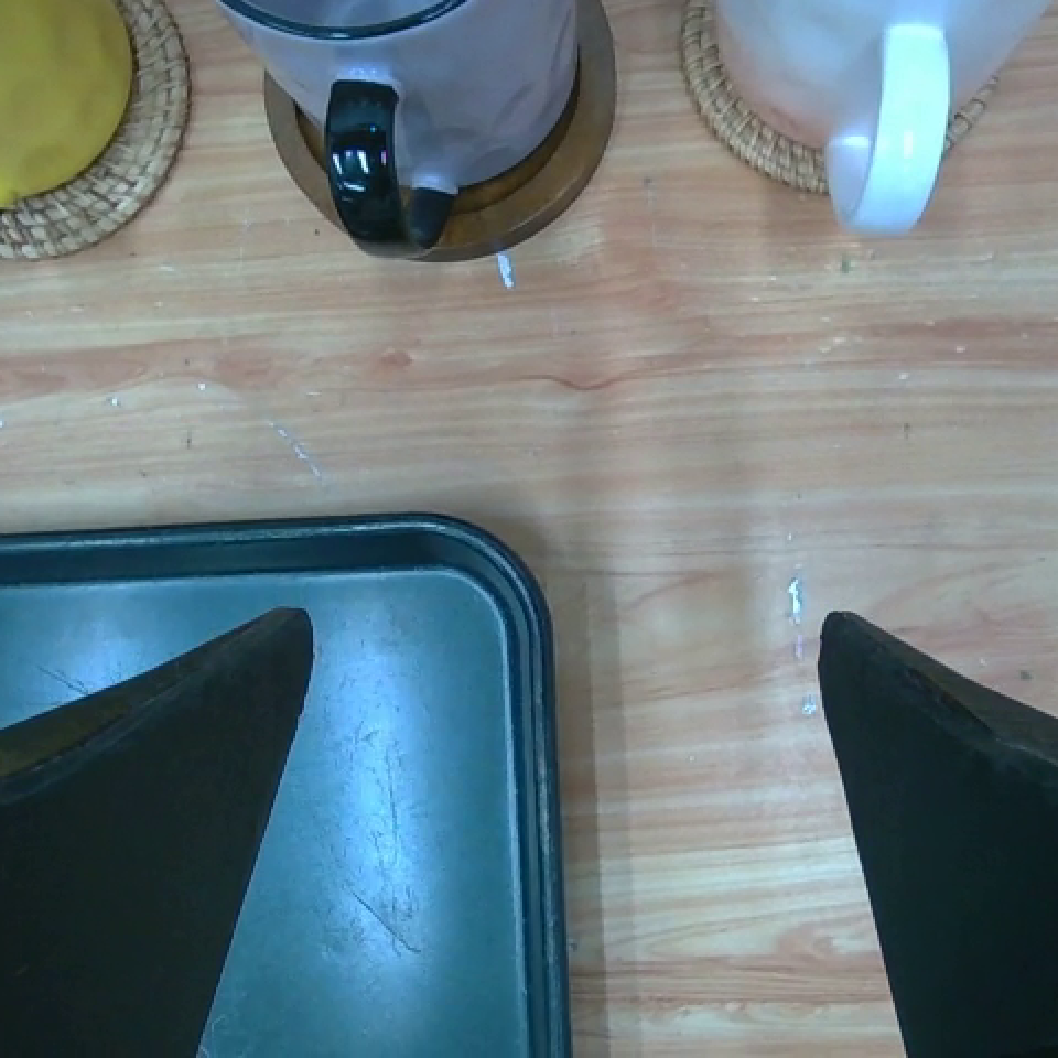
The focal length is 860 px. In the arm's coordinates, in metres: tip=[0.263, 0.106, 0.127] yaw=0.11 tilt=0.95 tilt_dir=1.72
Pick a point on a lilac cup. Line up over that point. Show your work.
Lilac cup: pixel (417, 56)
Where the gripper would land: (595, 617)
Offset right in the picture: about -0.035 m
Offset up in the picture: about 0.123 m
Picture right, in the arm's axes = (cos(yaw), sin(yaw)) = (cos(0.11), sin(0.11)) = (0.994, 0.110)
Picture up, in the arm's axes = (-sin(yaw), cos(yaw)) = (-0.110, 0.994)
Move = offset right * picture right + offset up * picture up = -0.035 * (0.994, 0.110) + 0.123 * (-0.110, 0.994) = (-0.048, 0.118) m
New position = tip + move = (0.263, 0.106) + (-0.048, 0.118) = (0.215, 0.224) m
Distance to move = sqrt((-0.048)^2 + 0.118^2) = 0.127 m
Lined up already (within 0.02 m)? 0.127 >= 0.02, so no
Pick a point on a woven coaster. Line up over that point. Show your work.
Woven coaster: pixel (109, 166)
Where the gripper would land: (595, 617)
Offset right in the picture: about -0.155 m
Offset up in the picture: about 0.142 m
Picture right, in the arm's axes = (cos(yaw), sin(yaw)) = (cos(0.11), sin(0.11)) = (0.994, 0.110)
Picture up, in the arm's axes = (-sin(yaw), cos(yaw)) = (-0.110, 0.994)
Move = offset right * picture right + offset up * picture up = -0.155 * (0.994, 0.110) + 0.142 * (-0.110, 0.994) = (-0.170, 0.124) m
New position = tip + move = (0.263, 0.106) + (-0.170, 0.124) = (0.093, 0.230) m
Distance to move = sqrt((-0.170)^2 + 0.124^2) = 0.210 m
Lined up already (within 0.02 m)? 0.210 >= 0.02, so no
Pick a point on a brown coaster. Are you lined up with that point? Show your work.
Brown coaster: pixel (549, 166)
Where the gripper would land: (595, 617)
Offset right in the picture: about -0.014 m
Offset up in the picture: about 0.136 m
Picture right, in the arm's axes = (cos(yaw), sin(yaw)) = (cos(0.11), sin(0.11)) = (0.994, 0.110)
Picture up, in the arm's axes = (-sin(yaw), cos(yaw)) = (-0.110, 0.994)
Move = offset right * picture right + offset up * picture up = -0.014 * (0.994, 0.110) + 0.136 * (-0.110, 0.994) = (-0.029, 0.134) m
New position = tip + move = (0.263, 0.106) + (-0.029, 0.134) = (0.234, 0.240) m
Distance to move = sqrt((-0.029)^2 + 0.134^2) = 0.137 m
Lined up (within 0.02 m)? 0.137 >= 0.02, so no
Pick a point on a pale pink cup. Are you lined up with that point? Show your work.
Pale pink cup: pixel (867, 67)
Where the gripper would land: (595, 617)
Offset right in the picture: about 0.067 m
Offset up in the picture: about 0.129 m
Picture right, in the arm's axes = (cos(yaw), sin(yaw)) = (cos(0.11), sin(0.11)) = (0.994, 0.110)
Picture up, in the arm's axes = (-sin(yaw), cos(yaw)) = (-0.110, 0.994)
Move = offset right * picture right + offset up * picture up = 0.067 * (0.994, 0.110) + 0.129 * (-0.110, 0.994) = (0.052, 0.136) m
New position = tip + move = (0.263, 0.106) + (0.052, 0.136) = (0.315, 0.242) m
Distance to move = sqrt(0.052^2 + 0.136^2) = 0.146 m
Lined up (within 0.02 m)? 0.146 >= 0.02, so no
